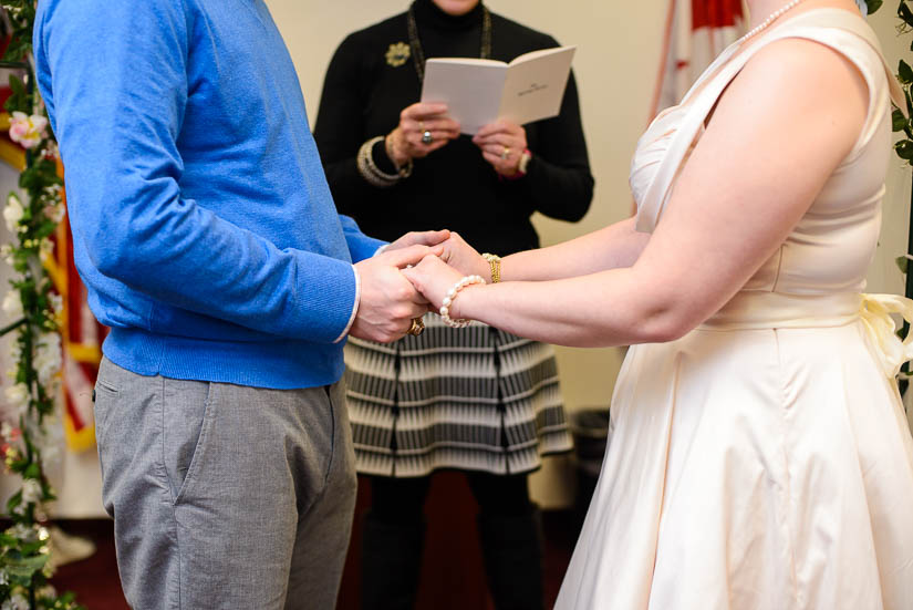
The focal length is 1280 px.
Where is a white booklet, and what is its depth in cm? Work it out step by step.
Pixel: (499, 86)
Endpoints: (422, 93), (567, 81)
Size in the image = sqrt((567 - 422)^2 + (93 - 81)^2) = 145 px
Physical size: about 24.5 cm
Distance = focal length * physical size / size in the image = 1280 * 24.5 / 145 = 216.3 cm
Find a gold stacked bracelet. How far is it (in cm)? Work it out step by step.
Pixel: (375, 171)
Endpoints: (359, 152), (397, 182)
Size in the image = sqrt((397 - 359)^2 + (182 - 152)^2) = 48 px
Physical size: about 8.4 cm
Distance = focal length * physical size / size in the image = 1280 * 8.4 / 48 = 224.0 cm
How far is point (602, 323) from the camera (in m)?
1.561
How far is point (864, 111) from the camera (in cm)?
151.6
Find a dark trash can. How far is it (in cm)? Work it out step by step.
Pixel: (588, 454)
Endpoints: (578, 530), (593, 406)
Size in the image = sqrt((593 - 578)^2 + (530 - 406)^2) = 125 px
Physical size: about 29.8 cm
Distance = focal length * physical size / size in the image = 1280 * 29.8 / 125 = 305.2 cm
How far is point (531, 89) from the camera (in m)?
2.178
